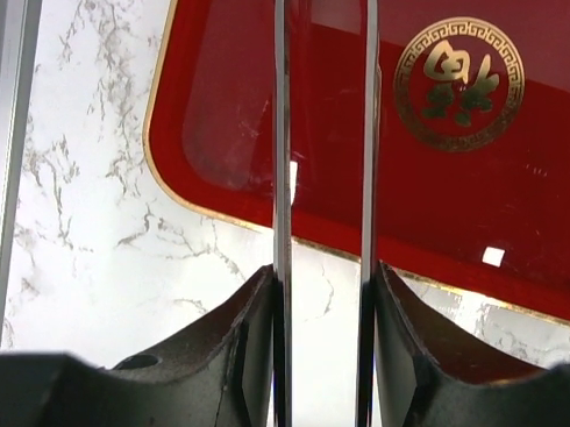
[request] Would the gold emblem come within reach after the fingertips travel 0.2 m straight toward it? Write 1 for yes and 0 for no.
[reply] 1
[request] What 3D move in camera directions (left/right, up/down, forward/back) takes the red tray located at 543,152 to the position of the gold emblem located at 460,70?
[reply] 0.038 m to the left, 0.034 m up, 0.005 m back
